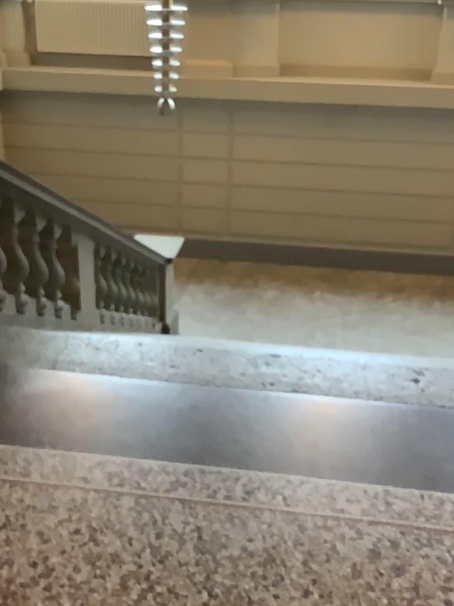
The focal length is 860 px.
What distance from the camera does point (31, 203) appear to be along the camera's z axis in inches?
161

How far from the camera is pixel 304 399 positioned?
9.88ft

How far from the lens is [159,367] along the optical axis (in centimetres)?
322

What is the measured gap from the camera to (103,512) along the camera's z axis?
240cm

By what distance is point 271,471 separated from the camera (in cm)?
262

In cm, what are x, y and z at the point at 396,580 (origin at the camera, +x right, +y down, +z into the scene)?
(43, 70, 217)

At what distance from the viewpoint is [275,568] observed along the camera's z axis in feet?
7.20

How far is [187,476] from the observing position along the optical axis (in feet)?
8.47

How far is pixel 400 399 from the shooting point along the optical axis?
9.94ft

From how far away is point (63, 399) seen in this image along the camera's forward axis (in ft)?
9.75

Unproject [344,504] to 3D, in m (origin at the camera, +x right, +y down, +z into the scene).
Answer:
(0.34, 0.58, 2.47)
